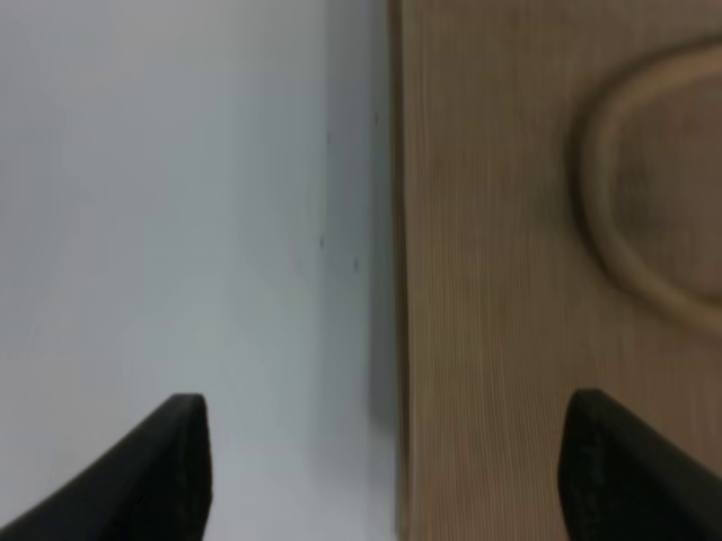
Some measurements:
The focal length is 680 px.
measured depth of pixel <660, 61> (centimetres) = 37.8
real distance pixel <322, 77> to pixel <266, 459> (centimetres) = 22.3
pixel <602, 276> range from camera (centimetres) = 37.2
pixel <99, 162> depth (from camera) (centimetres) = 39.1
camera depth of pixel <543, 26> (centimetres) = 37.8
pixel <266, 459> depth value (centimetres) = 38.6
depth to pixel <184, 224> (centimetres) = 39.2
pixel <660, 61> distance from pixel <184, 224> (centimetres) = 28.0
